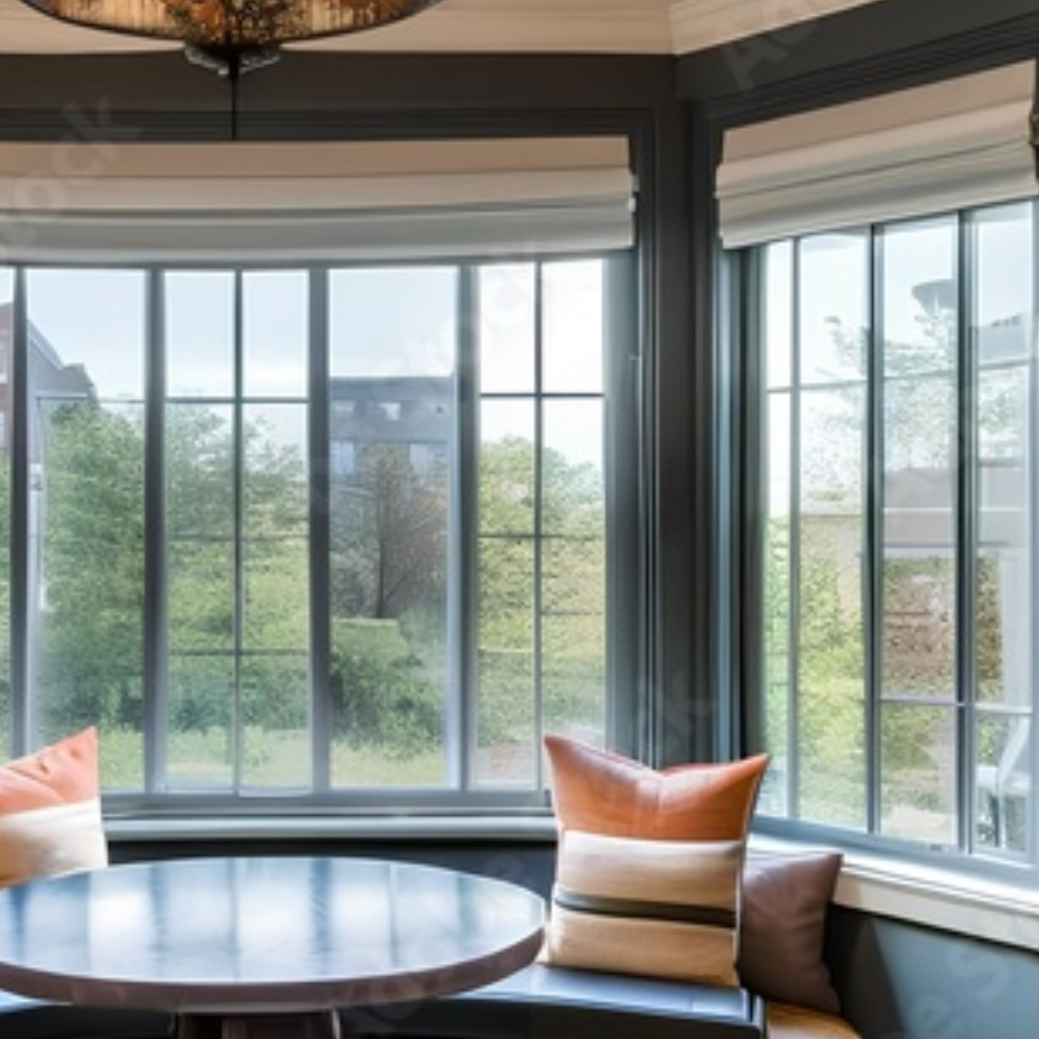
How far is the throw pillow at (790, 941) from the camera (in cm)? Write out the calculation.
Opposite edges: (790, 851), (789, 1005)
True span ≈ 33.2 cm
Span in the image = sqrt((790 - 789)^2 + (1005 - 851)^2) = 154 px
Focal length ≈ 1650 px
Depth = focal length * true span / span in the image = 1650 * 33.2 / 154 = 355.7 cm
